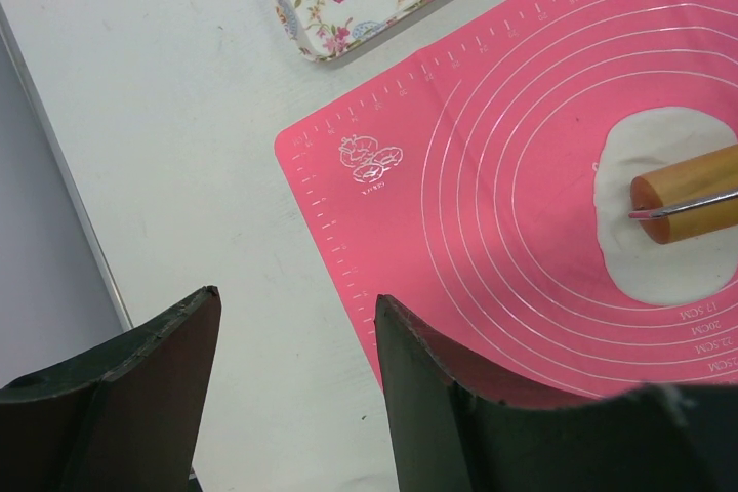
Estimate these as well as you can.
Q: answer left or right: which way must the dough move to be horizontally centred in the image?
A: left
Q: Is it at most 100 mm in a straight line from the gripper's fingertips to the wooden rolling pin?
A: no
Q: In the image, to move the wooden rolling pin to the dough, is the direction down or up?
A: down
